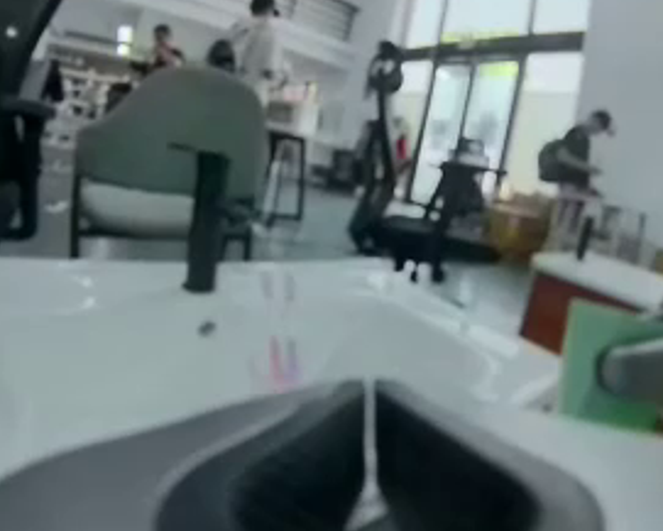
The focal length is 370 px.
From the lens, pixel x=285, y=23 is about 516.3 centimeters away.
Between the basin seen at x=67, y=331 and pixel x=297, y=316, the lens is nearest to the basin seen at x=67, y=331.
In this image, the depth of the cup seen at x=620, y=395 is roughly 14.7 centimeters.
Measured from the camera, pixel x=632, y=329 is 15.3 centimeters away.
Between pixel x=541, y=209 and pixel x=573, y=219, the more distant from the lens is pixel x=541, y=209.
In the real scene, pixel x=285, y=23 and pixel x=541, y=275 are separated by 587.2 centimeters, point to point.
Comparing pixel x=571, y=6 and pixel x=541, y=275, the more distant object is pixel x=571, y=6.
